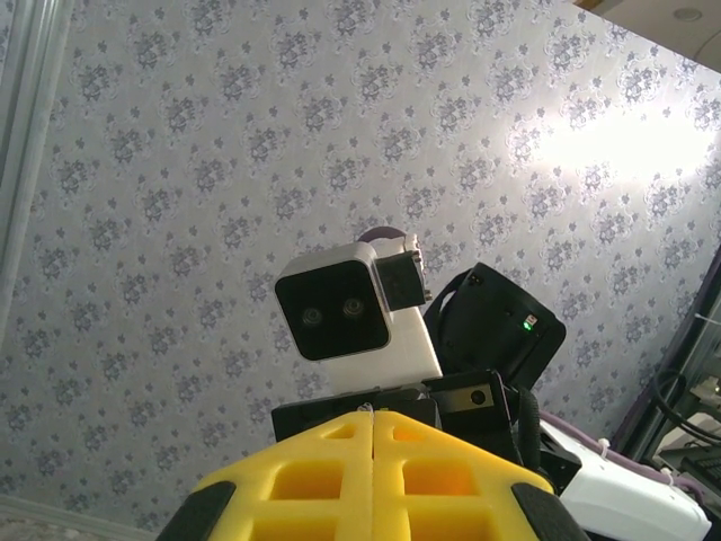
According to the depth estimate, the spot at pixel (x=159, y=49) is 57.5 centimeters from the camera.
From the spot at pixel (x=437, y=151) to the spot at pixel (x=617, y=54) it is 28.0 centimeters.
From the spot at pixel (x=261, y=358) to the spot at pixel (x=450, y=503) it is 65.5 centimeters.
